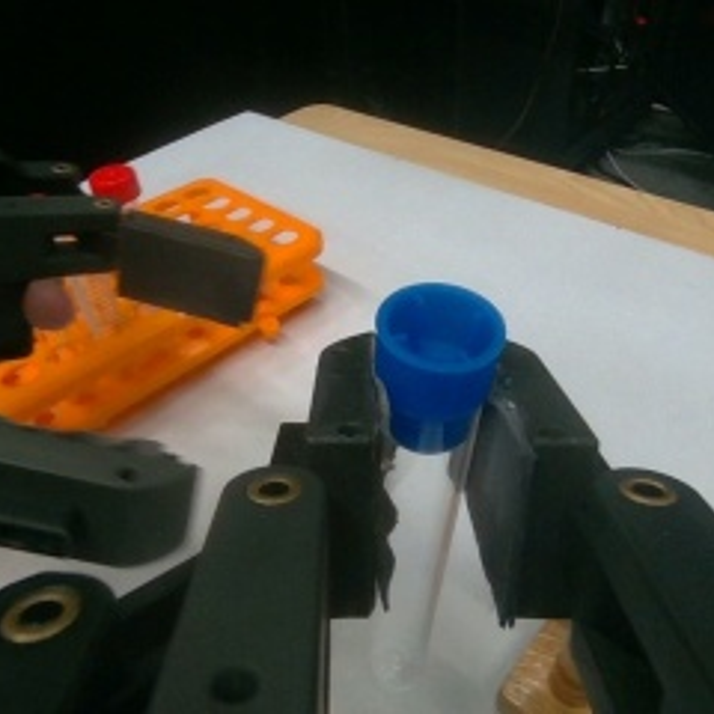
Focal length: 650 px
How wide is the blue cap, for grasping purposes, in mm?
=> 13
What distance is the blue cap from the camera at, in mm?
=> 74
